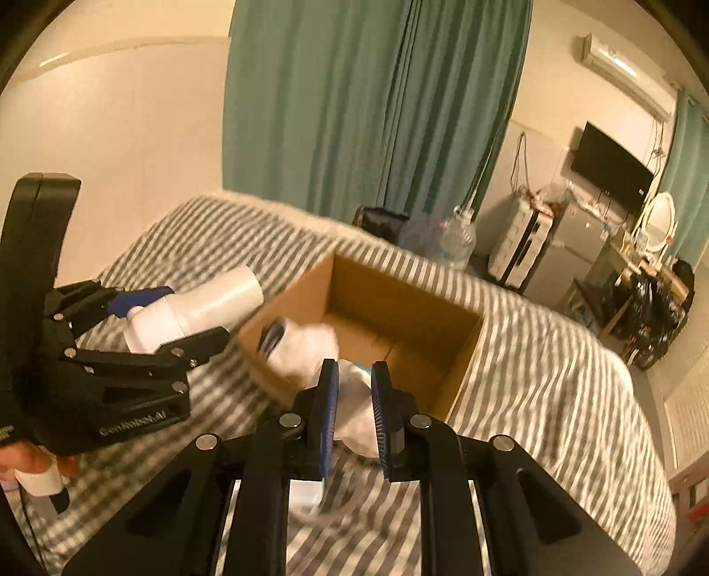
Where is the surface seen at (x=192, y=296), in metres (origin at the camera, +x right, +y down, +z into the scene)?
(-0.100, -0.001, 0.148)

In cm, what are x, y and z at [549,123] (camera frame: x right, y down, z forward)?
(143.4, -127.2, 130.4)

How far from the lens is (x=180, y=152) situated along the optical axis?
0.593 meters

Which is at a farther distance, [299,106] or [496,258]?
[496,258]

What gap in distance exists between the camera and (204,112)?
595mm

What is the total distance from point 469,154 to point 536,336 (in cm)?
196.7

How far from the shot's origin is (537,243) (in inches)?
57.90

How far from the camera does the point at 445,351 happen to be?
37.0 cm

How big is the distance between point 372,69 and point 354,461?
201.4 centimetres

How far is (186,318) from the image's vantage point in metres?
0.138

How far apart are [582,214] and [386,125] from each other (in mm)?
1609

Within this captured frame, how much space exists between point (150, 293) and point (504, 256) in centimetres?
191.4

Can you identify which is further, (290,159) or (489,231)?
(489,231)

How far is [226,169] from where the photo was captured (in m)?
0.829

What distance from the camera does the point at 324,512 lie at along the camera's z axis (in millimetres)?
220

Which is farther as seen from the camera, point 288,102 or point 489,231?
point 489,231

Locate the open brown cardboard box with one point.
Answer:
(461, 368)

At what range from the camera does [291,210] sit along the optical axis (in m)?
0.802
